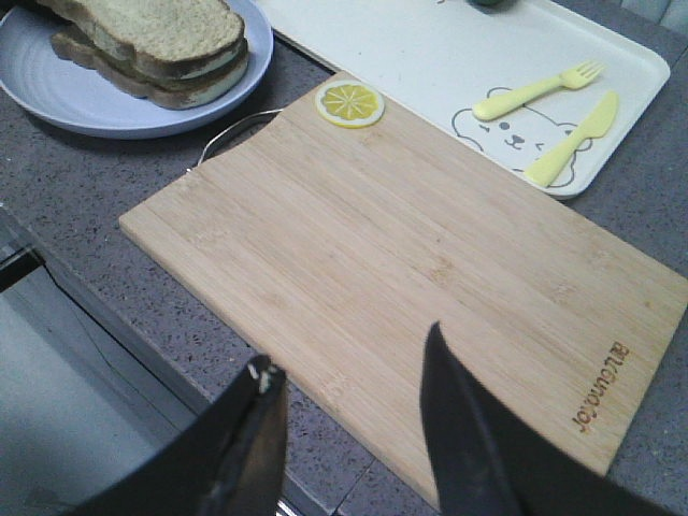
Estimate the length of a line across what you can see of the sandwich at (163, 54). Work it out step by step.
True span ~ 16.7 cm
Endpoints: (57, 54), (247, 54)
Span in pixels = 247 - 57 = 190 px
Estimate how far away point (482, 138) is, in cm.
46.2
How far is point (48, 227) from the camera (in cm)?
37.0
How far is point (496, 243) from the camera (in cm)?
37.9
